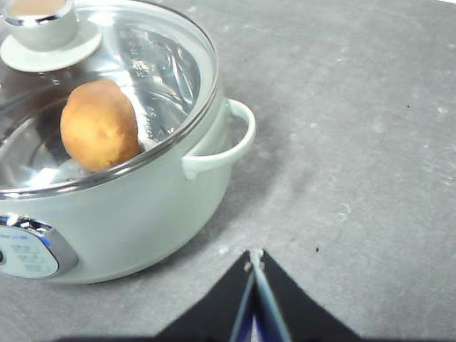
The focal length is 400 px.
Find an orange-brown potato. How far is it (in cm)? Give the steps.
Pixel: (99, 126)
Edges: (61, 134), (135, 116)
Apparent size = sqrt((135 - 61)**2 + (134 - 116)**2) = 76 px
Actual size ~ 6.1 cm
Distance from the camera = focal length * actual size / apparent size = 400 * 6.1 / 76 = 32.1 cm
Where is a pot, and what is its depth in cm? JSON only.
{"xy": [135, 212], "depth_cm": 27.7}
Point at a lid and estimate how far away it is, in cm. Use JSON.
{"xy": [99, 71], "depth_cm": 38.7}
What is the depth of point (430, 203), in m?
0.396
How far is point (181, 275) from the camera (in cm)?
35.2
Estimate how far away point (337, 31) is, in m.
0.597
